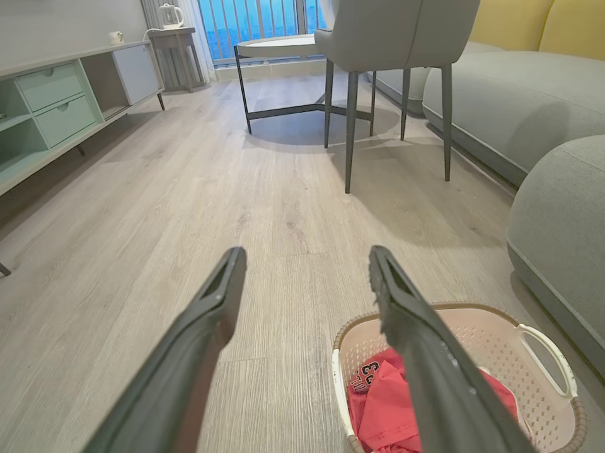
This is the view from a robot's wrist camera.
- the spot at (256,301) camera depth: 758 mm
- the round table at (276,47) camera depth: 1393 mm
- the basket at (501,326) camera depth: 476 mm
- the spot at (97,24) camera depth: 2285 mm
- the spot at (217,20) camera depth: 3337 mm
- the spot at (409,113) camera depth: 1829 mm
